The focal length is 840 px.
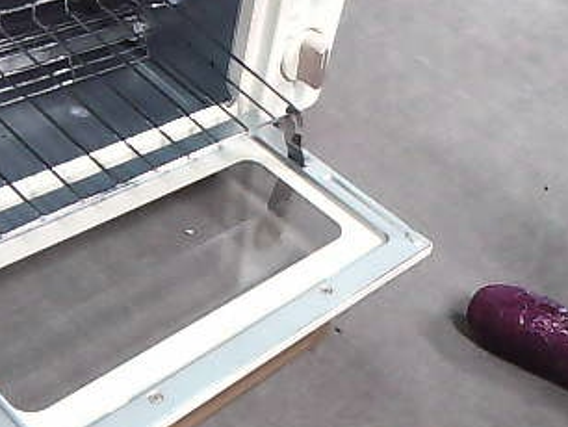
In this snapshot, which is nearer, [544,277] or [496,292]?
[496,292]

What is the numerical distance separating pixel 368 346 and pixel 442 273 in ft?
0.302

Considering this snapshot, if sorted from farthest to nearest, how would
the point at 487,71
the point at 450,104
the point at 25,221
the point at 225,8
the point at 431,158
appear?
the point at 487,71 > the point at 450,104 > the point at 431,158 > the point at 225,8 > the point at 25,221

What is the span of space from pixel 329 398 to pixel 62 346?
0.151 meters

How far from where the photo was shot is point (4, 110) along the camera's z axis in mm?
573

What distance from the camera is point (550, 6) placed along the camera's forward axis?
0.893 meters

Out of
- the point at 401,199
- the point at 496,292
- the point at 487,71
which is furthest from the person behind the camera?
the point at 487,71

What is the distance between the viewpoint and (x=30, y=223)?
1.554 feet

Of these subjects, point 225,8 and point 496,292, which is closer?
point 496,292

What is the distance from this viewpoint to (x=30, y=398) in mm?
437

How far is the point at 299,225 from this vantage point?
574 millimetres

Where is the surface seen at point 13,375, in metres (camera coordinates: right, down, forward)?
(-0.142, 0.086, 0.446)

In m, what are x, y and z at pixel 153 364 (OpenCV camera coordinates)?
(-0.064, 0.074, 0.411)

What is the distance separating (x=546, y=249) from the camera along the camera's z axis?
60.6 cm

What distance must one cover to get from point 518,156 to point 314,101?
183 millimetres

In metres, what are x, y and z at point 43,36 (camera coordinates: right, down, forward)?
(-0.171, -0.125, 0.631)

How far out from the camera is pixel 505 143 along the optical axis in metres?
0.695

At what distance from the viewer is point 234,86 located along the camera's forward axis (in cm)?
56.2

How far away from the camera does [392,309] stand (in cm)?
53.3

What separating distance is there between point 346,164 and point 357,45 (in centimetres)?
17.1

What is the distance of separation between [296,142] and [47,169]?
158mm

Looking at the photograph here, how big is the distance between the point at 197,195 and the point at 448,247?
177 mm

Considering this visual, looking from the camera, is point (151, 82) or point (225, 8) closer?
point (225, 8)
